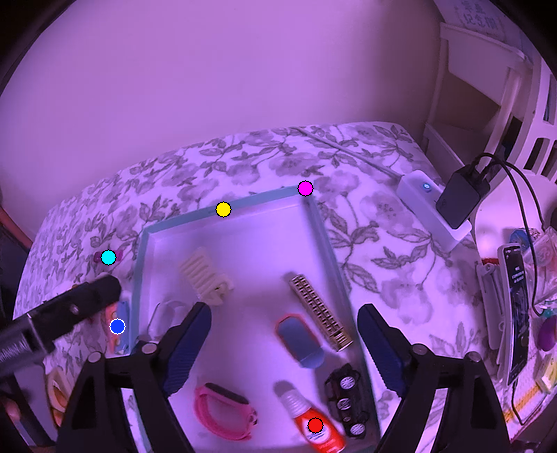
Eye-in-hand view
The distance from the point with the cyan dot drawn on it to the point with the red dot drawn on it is 36 cm.
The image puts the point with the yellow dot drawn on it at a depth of 26 cm.
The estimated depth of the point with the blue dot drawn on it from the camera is 19 cm.
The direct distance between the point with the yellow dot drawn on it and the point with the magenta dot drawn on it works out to 10 cm.
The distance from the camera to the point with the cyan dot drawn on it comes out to 27 cm.
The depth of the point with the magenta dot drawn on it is 25 cm.
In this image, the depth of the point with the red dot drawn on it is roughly 13 cm.
